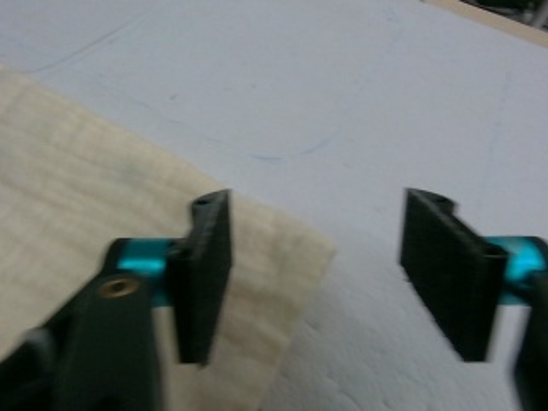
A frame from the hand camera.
[request] For this image, determine the depth of pixel <322, 382>.
[reply] Approx. 11.4 centimetres
[request] Find the distance between pixel <160, 168> and the camera.
[reply] Approx. 12.9 centimetres
[request] Please tell me the depth of pixel <490, 305> as seen from the camera.
[reply] Approx. 7.0 centimetres
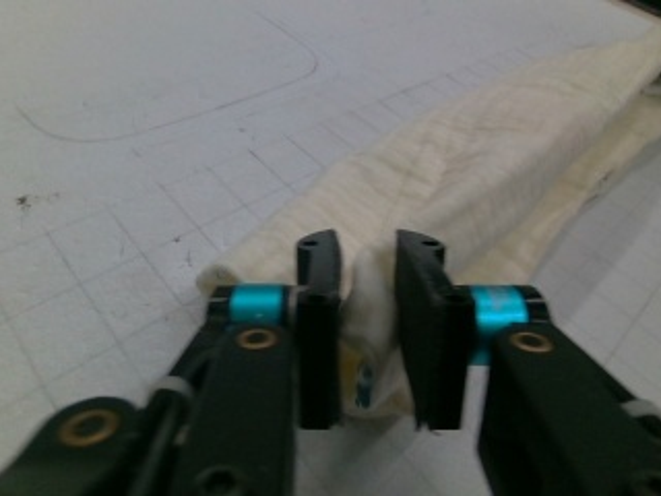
[request] For this image, determine the depth of pixel <341, 455>.
[reply] Approx. 11.2 centimetres
[request] Find the distance between pixel <290, 50> and the camera.
[reply] Approx. 24.5 centimetres
[request] Please tell me the depth of pixel <393, 178> as seen from the camera.
[reply] Approx. 14.8 centimetres
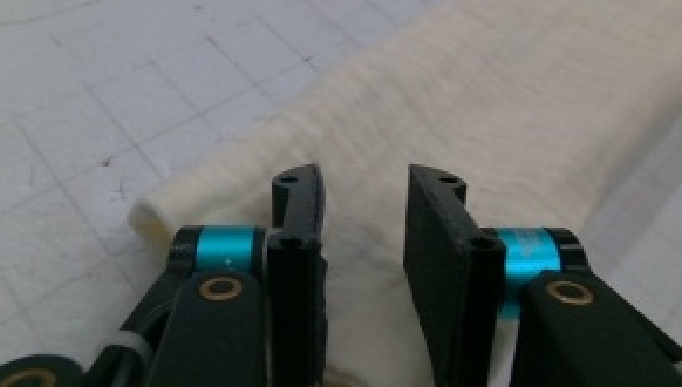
[request] For this image, determine the depth of pixel <493, 209>.
[reply] Approx. 12.3 centimetres
[request] Find the distance between pixel <261, 231> and the camera.
[reply] Approx. 8.2 centimetres
[request] Please tell me the depth of pixel <127, 209> as seen from the camera.
[reply] Approx. 11.8 centimetres
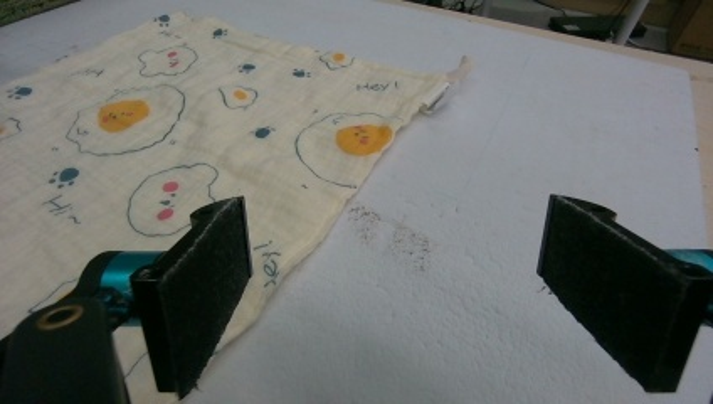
[request] For this image, determine the depth of pixel <81, 132>.
[reply] Approx. 24.4 centimetres
[request] Find the distance between pixel <559, 317> and the camera.
[reply] Approx. 15.7 centimetres
[request] Please tell me the depth of pixel <369, 27> as seen from the camera.
[reply] Approx. 36.3 centimetres
